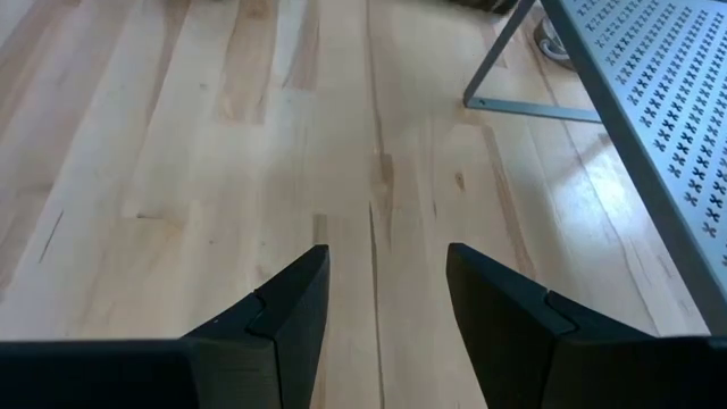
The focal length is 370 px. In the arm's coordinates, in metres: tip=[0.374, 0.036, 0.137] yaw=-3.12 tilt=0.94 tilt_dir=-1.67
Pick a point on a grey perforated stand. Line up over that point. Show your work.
Grey perforated stand: at (648, 102)
Where the gripper would land: (342, 358)
Gap right in the picture ≈ 0.154 m
Gap up in the picture ≈ 0.114 m
Picture right, in the arm's axes = (cos(yaw), sin(yaw)) = (cos(-3.12), sin(-3.12)) = (-1.000, -0.022)
Picture up, in the arm's axes = (-sin(yaw), cos(yaw)) = (0.022, -1.000)
Move = gap right * picture right + gap up * picture up = 0.154 * (-1.000, -0.022) + 0.114 * (0.022, -1.000) = (-0.151, -0.117) m
Goal = tip + move = (0.374, 0.036) + (-0.151, -0.117) = (0.223, -0.081) m
Distance to move = sqrt((-0.151)^2 + (-0.117)^2) = 0.191 m
Lined up to begin with (within 0.02 m)? 0.191 >= 0.02, so no
